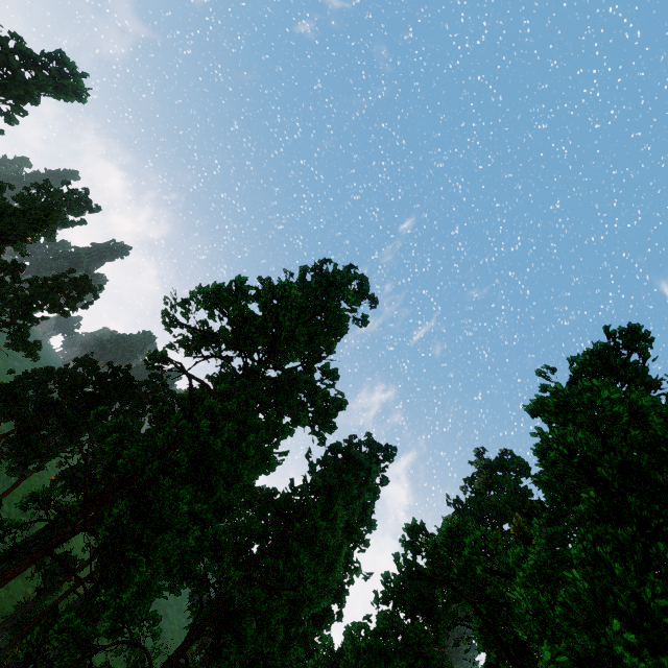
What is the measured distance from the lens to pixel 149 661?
52.1ft

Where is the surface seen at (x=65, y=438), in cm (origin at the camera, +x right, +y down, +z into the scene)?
(-2789, 1088, 3466)

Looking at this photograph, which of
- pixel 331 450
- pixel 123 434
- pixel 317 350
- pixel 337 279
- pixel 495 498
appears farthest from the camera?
pixel 495 498

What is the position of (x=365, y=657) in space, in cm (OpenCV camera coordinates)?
(130, 1316, 1360)

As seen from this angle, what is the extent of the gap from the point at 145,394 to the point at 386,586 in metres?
44.8

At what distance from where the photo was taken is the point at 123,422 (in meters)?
21.4

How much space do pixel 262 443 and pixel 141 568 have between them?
9.27 m

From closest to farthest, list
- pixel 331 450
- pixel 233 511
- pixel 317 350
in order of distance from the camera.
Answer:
1. pixel 233 511
2. pixel 331 450
3. pixel 317 350

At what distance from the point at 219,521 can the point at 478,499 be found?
150 ft

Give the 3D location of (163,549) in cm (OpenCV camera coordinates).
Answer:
(-890, 1124, 1742)

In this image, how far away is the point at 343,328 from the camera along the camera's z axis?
43188 millimetres

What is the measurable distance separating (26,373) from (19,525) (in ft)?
120

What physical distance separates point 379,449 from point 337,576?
2837 centimetres

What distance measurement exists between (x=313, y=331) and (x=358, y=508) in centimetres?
2015

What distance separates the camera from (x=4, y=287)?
4788 cm

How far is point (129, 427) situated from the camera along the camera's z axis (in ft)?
70.0

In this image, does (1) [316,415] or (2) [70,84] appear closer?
(1) [316,415]

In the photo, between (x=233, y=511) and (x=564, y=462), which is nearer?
(x=564, y=462)

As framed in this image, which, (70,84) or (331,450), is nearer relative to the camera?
(331,450)

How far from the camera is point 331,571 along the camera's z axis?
19.7 meters

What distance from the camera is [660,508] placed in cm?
893

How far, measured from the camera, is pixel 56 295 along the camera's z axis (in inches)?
1863

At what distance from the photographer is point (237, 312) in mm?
30938
